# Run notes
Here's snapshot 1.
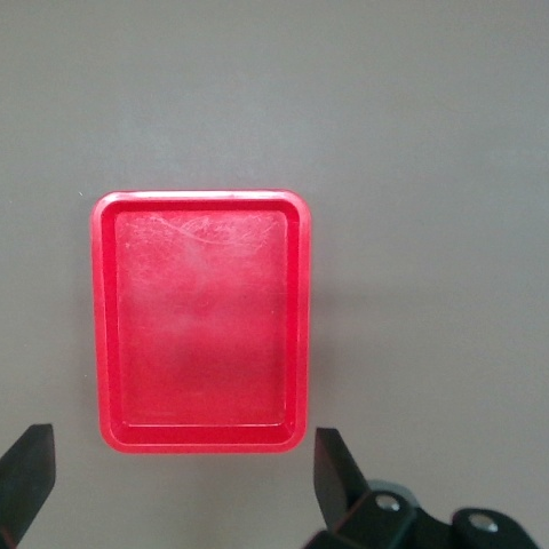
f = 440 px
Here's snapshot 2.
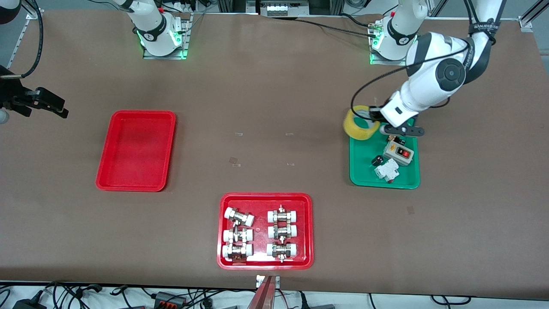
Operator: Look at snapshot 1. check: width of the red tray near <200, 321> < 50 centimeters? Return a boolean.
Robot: true
